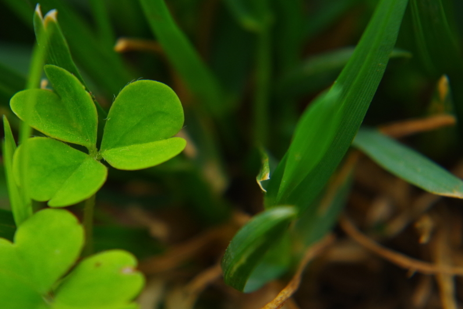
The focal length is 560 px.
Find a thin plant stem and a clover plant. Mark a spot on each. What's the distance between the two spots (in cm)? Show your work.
Thin plant stem: at (26, 127), depth ≈ 4.7 cm
Clover plant: at (57, 234), depth ≈ 4.8 cm
Gap in the image plane ≈ 0.9 cm
Depth gap = 4.8 - 4.7 = 0.1 cm
Distance = √(gap in the image plane² + depth gap²) = √(0.9² + 0.1²) = 0.9 cm
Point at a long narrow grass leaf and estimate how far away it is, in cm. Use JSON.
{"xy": [10, 179], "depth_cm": 4.9}
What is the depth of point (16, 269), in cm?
4.8
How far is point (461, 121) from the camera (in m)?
0.07
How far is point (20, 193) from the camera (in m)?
0.05
